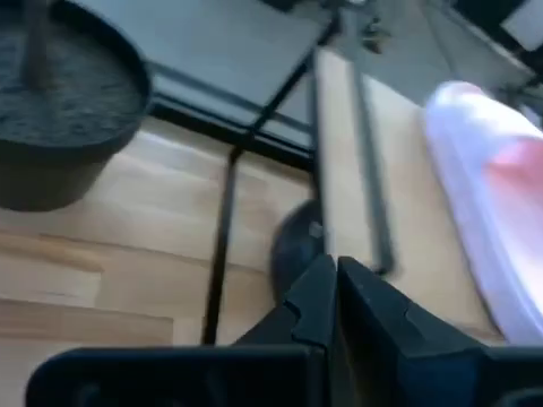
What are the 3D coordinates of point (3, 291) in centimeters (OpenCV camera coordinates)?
(-16.1, 5.3, 23.3)

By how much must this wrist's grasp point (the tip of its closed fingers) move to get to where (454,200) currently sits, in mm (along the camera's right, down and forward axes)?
(110, -22, 140)

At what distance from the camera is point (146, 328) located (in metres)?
0.261

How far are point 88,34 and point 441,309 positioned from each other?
0.925 ft

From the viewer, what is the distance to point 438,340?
0.185 feet

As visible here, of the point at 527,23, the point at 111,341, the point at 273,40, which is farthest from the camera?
the point at 527,23

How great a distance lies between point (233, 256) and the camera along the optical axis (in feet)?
1.072

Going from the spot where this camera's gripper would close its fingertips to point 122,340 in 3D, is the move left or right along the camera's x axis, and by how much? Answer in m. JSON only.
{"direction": "left", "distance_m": 0.118}

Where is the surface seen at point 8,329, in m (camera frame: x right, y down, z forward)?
(-0.152, 0.074, 0.224)

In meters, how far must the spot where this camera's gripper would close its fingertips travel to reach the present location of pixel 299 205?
0.292

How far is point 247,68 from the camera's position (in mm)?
1790

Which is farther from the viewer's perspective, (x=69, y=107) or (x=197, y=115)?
(x=197, y=115)

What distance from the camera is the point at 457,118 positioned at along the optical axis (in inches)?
10.54

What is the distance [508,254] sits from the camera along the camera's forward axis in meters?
0.208

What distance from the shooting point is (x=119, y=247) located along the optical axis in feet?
0.924

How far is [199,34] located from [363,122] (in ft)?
5.667

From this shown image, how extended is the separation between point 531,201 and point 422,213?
10.5 cm

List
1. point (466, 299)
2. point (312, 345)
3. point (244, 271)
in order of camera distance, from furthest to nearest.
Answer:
1. point (244, 271)
2. point (466, 299)
3. point (312, 345)

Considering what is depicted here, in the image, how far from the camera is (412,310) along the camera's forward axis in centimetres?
6.8

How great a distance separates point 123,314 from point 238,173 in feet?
0.577

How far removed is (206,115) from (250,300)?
195mm

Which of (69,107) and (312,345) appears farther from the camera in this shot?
(69,107)

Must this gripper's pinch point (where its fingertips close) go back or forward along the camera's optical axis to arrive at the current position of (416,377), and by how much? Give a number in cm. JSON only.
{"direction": "back", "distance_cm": 6.0}

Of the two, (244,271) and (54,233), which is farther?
(244,271)

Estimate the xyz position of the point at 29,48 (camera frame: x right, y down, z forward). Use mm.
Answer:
(-130, -84, 209)

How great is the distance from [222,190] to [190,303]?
0.116 metres

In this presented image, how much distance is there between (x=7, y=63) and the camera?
21.6 cm
